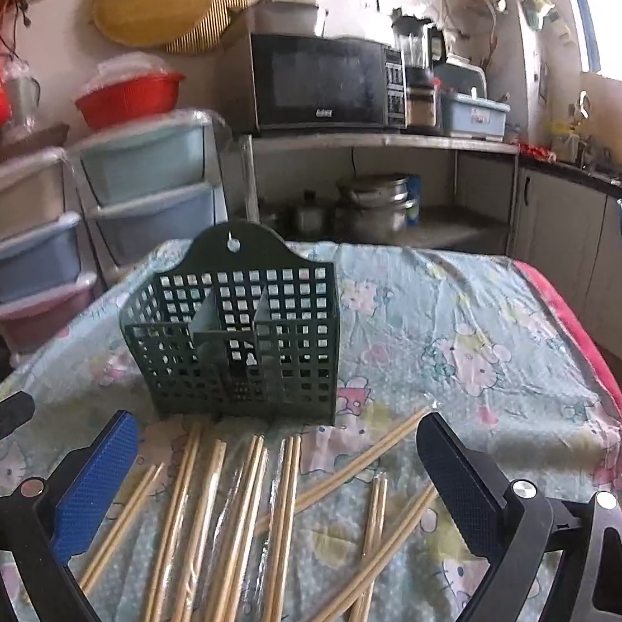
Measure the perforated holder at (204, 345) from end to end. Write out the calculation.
Real size ≈ 17.1 cm
Endpoints: (225, 413), (235, 221)
Size in pixels = sqrt((235 - 225)^2 + (413 - 221)^2) = 192 px
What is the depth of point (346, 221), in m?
1.030
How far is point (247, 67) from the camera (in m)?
0.651
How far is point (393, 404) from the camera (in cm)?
30.0
